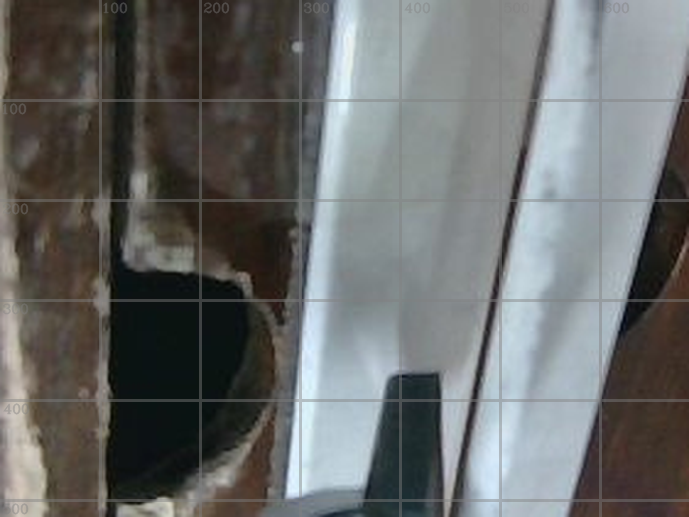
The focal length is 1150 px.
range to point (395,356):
15.6 centimetres
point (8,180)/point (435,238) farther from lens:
point (435,238)
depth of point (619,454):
21.7 centimetres
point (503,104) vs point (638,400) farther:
point (638,400)
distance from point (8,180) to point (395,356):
5.7 centimetres
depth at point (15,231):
12.6 centimetres
